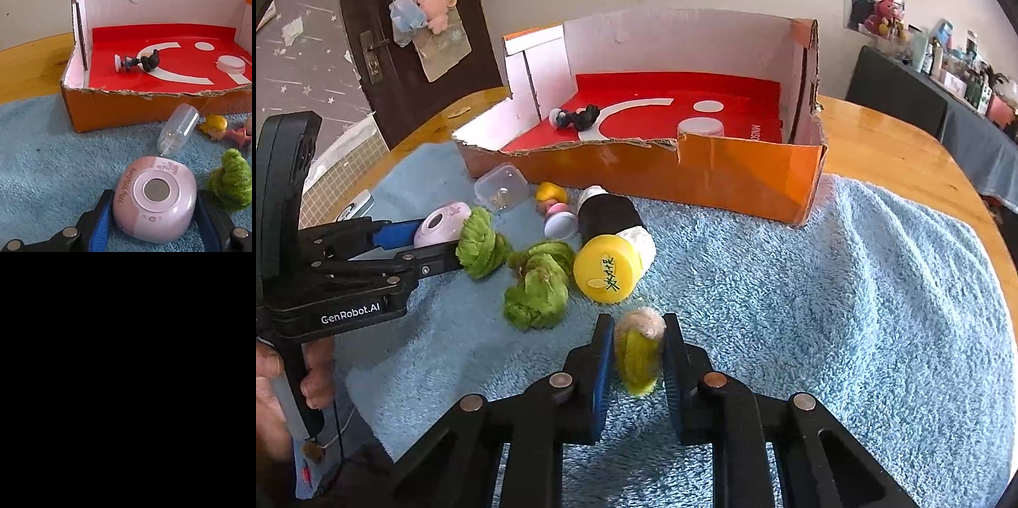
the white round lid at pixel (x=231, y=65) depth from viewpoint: 220 mm
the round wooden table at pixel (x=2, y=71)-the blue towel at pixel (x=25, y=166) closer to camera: The blue towel
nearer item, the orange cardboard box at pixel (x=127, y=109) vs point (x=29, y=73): The orange cardboard box at pixel (x=127, y=109)
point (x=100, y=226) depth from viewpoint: 85 mm
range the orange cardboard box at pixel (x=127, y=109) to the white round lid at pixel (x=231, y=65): 165 mm
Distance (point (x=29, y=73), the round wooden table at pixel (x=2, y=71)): 82 mm
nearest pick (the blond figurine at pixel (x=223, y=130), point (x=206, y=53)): The blond figurine at pixel (x=223, y=130)
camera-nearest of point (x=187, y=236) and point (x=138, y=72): Point (x=187, y=236)
